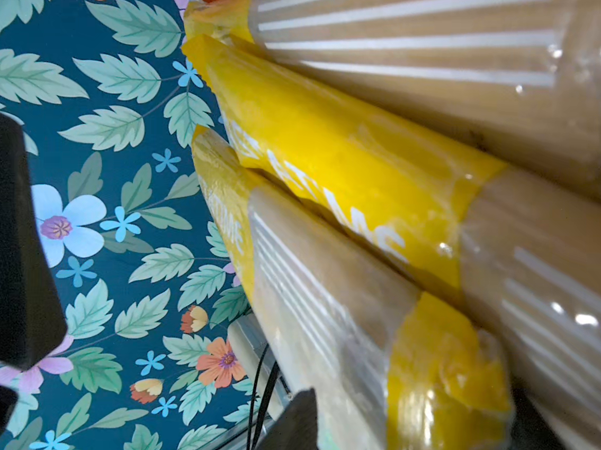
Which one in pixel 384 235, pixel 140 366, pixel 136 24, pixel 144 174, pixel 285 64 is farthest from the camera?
pixel 140 366

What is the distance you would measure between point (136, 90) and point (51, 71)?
67 mm

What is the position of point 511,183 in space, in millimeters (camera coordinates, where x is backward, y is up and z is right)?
(-53, 7, 36)

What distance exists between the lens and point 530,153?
2.10 inches

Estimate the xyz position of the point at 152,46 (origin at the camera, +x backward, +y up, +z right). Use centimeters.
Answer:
(-44.7, 18.6, -15.3)

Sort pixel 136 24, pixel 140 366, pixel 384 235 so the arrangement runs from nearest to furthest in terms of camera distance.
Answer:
pixel 384 235 → pixel 136 24 → pixel 140 366

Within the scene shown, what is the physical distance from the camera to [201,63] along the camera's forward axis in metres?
0.178

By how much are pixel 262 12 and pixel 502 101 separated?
0.318 ft

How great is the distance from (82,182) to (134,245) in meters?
0.086

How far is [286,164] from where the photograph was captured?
4.50 inches

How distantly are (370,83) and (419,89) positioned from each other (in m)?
0.017

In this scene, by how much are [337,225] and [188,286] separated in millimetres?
484

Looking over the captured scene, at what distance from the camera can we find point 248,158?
151mm

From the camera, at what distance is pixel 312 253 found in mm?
106

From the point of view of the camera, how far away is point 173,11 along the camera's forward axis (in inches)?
17.30

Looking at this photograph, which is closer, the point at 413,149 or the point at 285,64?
the point at 413,149

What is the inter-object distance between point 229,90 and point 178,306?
461 millimetres

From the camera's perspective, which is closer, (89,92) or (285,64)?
(285,64)

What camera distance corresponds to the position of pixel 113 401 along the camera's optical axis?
571mm

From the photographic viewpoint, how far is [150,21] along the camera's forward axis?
0.438 metres

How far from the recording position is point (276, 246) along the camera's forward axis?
12.9 centimetres

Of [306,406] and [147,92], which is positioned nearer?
[306,406]

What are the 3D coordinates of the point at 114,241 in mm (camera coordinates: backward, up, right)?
(-505, -16, -206)
